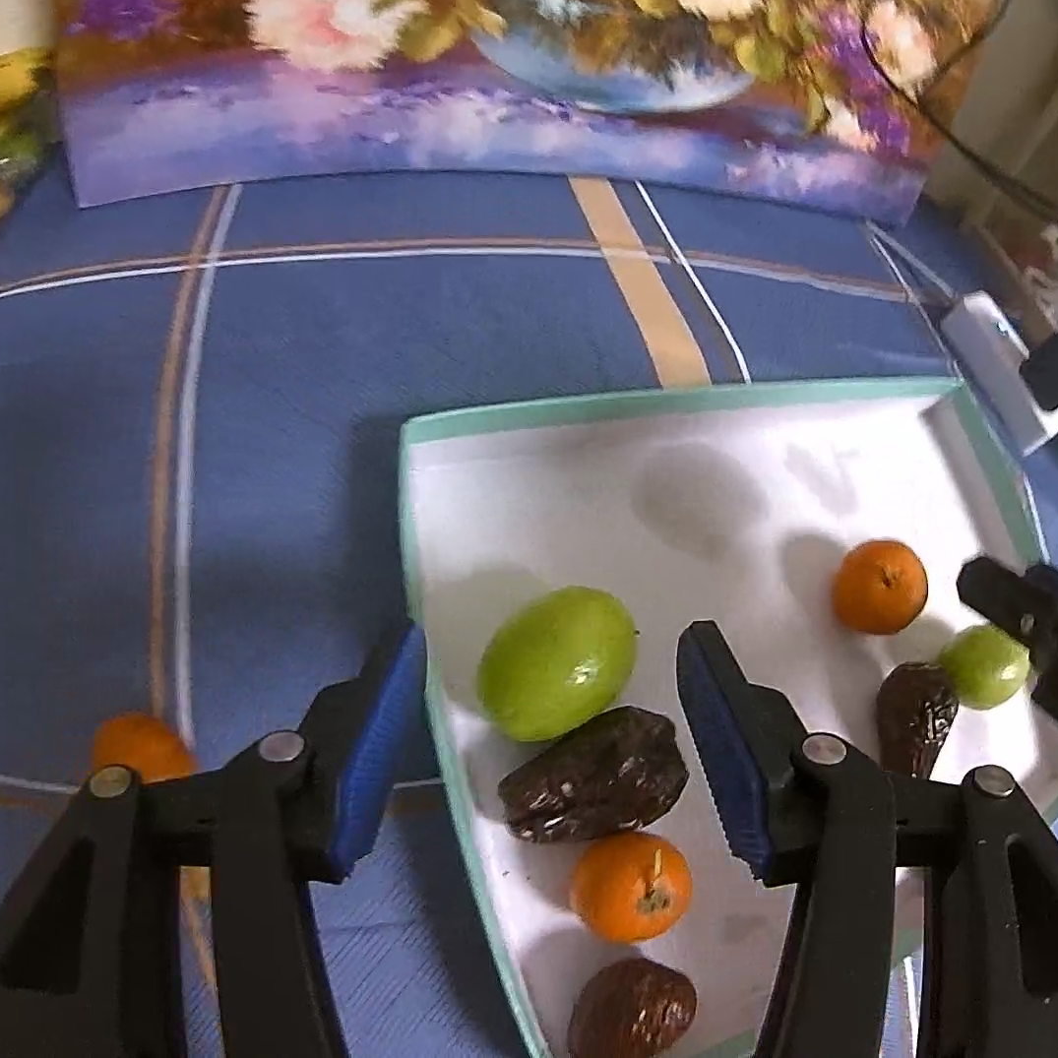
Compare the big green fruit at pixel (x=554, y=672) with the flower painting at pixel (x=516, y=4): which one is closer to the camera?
big green fruit
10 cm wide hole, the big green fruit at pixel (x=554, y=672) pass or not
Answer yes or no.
Yes.
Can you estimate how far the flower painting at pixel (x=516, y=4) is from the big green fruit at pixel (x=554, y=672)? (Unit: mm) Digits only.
302
